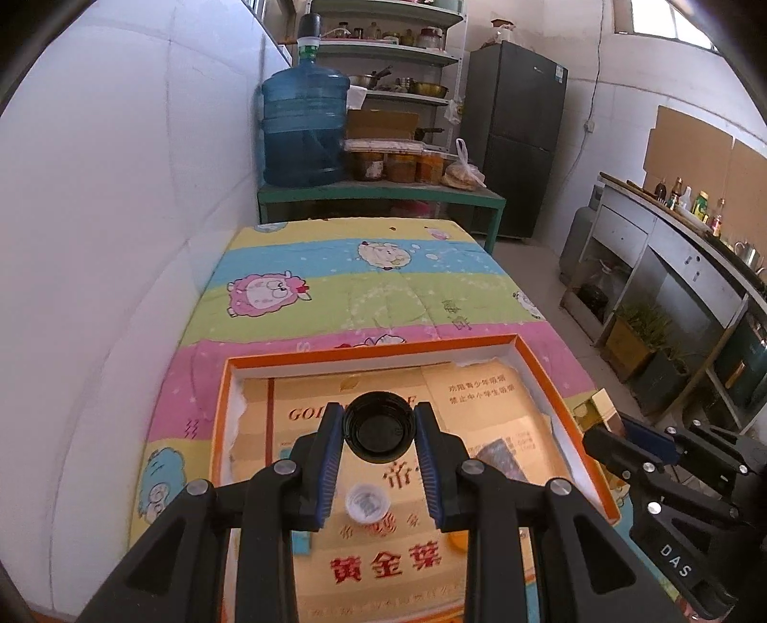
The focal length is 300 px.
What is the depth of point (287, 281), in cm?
40.6
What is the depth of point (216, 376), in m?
0.27
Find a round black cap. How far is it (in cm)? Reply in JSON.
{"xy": [379, 425], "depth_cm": 12.1}
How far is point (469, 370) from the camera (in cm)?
29.8
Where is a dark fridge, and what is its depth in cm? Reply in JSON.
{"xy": [517, 133], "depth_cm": 142.0}
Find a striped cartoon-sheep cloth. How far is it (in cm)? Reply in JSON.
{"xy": [364, 283], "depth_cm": 40.8}
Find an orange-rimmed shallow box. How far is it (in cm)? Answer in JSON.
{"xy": [550, 391], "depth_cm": 24.9}
